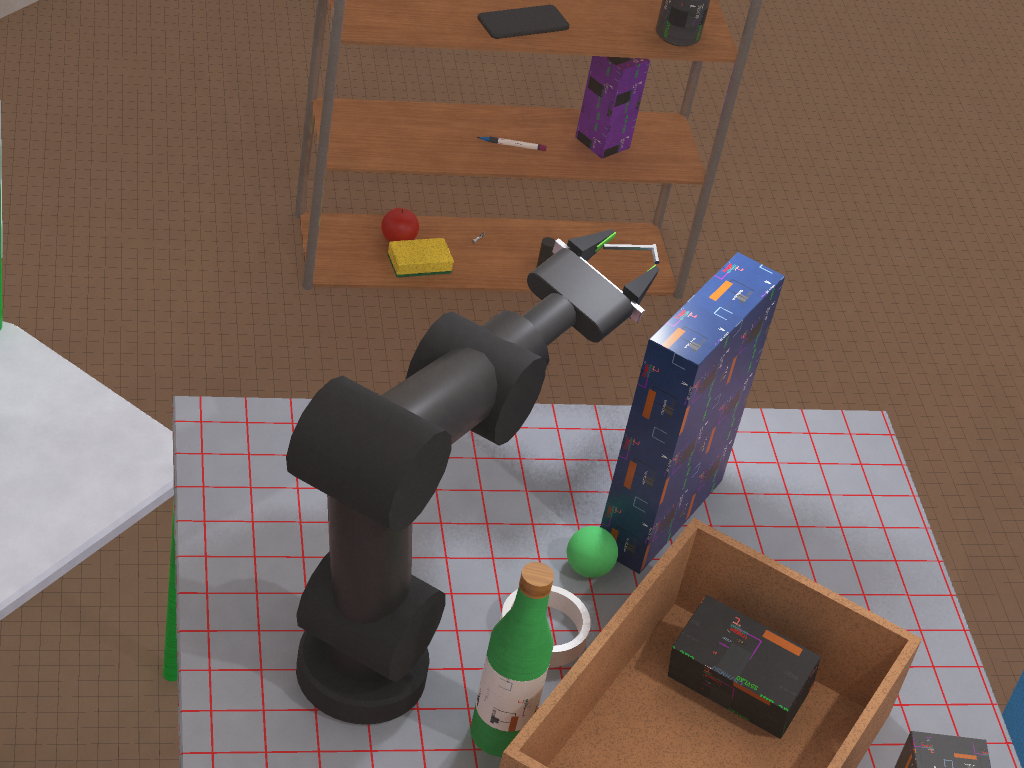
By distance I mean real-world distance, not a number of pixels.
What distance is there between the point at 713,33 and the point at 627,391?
0.66 m

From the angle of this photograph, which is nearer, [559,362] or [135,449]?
[135,449]

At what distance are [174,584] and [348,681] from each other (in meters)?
1.05

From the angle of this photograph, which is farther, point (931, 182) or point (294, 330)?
point (931, 182)

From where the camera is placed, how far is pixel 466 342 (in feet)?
6.83

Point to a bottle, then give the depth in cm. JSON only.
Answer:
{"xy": [515, 664], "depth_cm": 194.3}

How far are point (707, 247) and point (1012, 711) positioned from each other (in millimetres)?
1468

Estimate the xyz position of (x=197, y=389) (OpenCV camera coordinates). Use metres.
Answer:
(-0.549, 0.010, 3.648)

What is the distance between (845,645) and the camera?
211.7 cm

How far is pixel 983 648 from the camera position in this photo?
347.6 cm

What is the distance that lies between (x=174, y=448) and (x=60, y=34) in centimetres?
232.3

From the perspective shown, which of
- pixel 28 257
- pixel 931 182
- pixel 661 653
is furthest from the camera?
pixel 931 182

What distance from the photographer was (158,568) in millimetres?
3329

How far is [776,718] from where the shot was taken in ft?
6.80

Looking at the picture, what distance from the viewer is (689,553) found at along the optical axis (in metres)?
2.16

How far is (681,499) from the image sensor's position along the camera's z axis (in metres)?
2.25

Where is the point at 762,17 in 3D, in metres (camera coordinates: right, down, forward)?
(0.583, -0.853, 4.867)

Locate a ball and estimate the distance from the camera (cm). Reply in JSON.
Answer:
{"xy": [592, 551], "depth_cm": 219.3}

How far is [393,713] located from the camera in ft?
6.68
